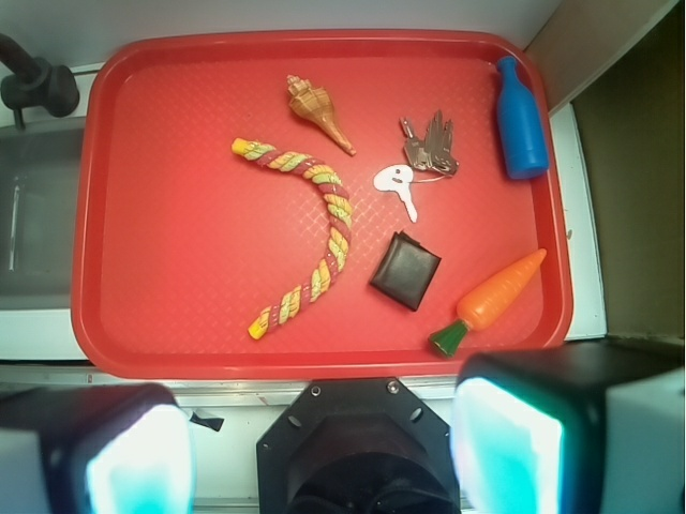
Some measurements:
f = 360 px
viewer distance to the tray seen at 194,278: 28.5 cm
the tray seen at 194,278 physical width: 39.8 cm
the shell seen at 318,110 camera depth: 29.3 cm
